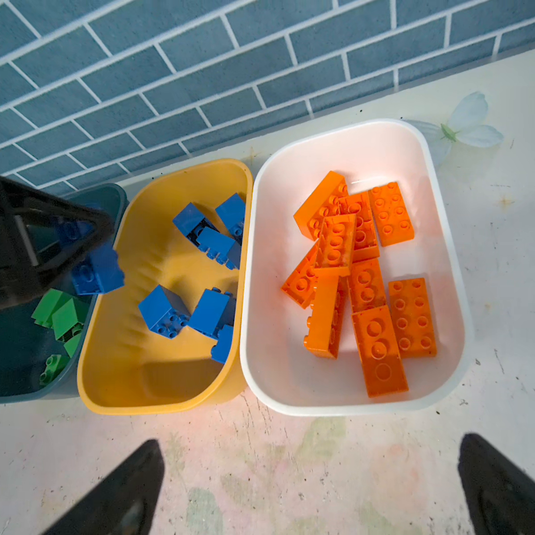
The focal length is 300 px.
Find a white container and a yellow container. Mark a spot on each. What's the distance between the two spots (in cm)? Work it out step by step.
White container: pixel (378, 153), depth ≈ 31.2 cm
Yellow container: pixel (141, 372), depth ≈ 32.5 cm
Gap in the image plane ≈ 33.3 cm
Depth gap = 32.5 - 31.2 = 1.3 cm
Total distance = √(gap in the image plane² + depth gap²) = √(33.3² + 1.3²) = 33.3 cm
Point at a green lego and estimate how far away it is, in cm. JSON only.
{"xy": [69, 318], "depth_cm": 35.2}
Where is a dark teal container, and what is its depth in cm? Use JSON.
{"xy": [13, 348], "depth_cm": 36.1}
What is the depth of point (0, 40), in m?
0.36
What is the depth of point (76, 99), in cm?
42.4
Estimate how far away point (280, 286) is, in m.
0.31
